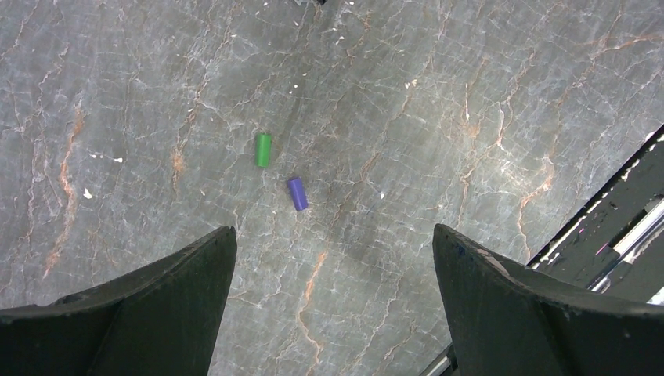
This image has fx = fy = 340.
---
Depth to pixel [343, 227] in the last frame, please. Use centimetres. Around 33.5 centimetres.
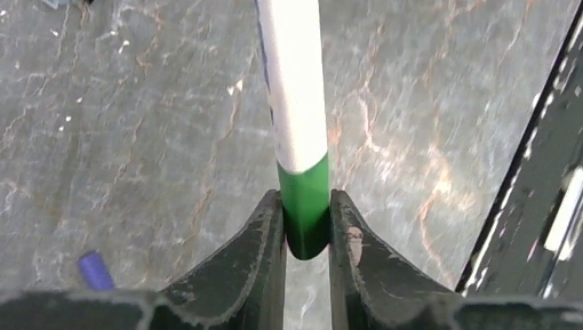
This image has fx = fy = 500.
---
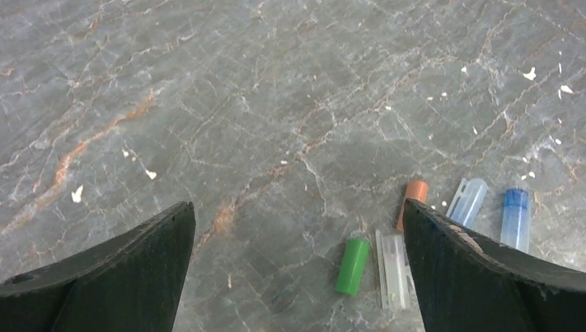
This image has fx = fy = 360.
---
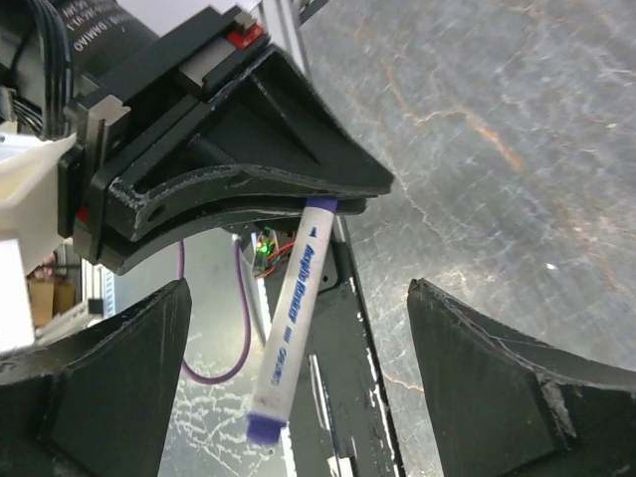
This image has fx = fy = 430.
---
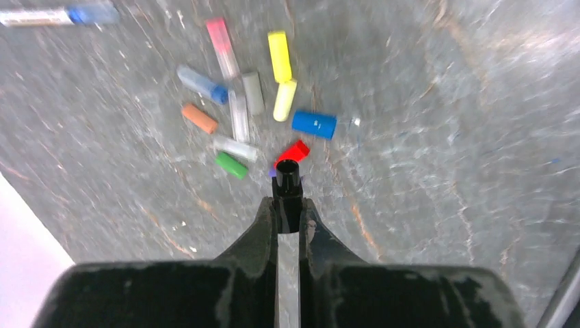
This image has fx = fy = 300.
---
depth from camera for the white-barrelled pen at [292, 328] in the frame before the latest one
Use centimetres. I'd say 15.2 centimetres.
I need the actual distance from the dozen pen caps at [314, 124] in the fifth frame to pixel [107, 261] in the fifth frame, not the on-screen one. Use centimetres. I get 48.4 centimetres.
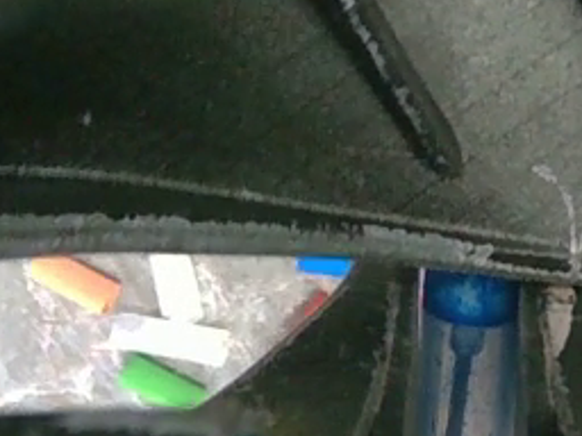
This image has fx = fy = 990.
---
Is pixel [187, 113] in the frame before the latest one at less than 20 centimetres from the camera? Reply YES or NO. NO
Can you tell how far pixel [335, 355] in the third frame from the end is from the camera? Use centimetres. Its depth is about 41.9 centimetres.
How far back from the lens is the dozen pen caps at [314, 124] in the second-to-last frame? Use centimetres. 21.6 centimetres from the camera.
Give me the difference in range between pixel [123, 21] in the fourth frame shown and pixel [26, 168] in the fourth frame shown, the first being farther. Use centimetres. That's about 2.9 centimetres.
